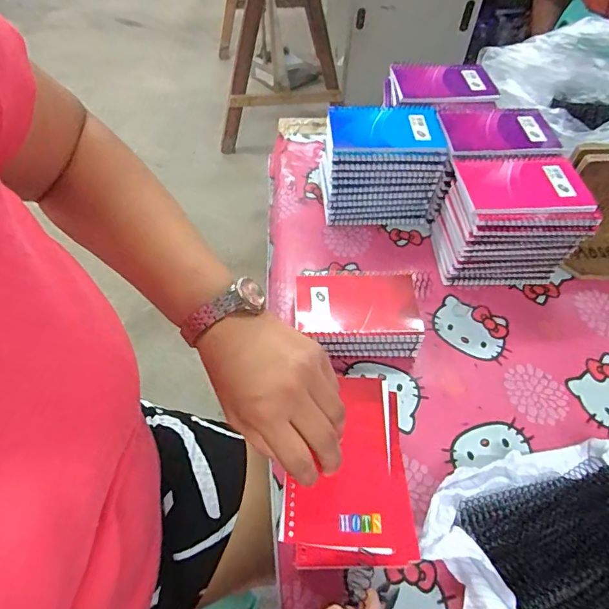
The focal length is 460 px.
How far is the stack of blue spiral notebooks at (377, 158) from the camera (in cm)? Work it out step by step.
Opposite edges: (319, 165), (446, 165)
Real size: about 16.2 cm
Apparent size = 446 - 319 = 127 px
Depth = focal length * real size / apparent size = 460 * 16.2 / 127 = 58.7 cm
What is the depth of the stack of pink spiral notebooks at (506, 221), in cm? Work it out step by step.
Opposite edges: (433, 221), (601, 221)
Real size: about 19.8 cm
Apparent size = 601 - 433 = 168 px
Depth = focal length * real size / apparent size = 460 * 19.8 / 168 = 54.2 cm
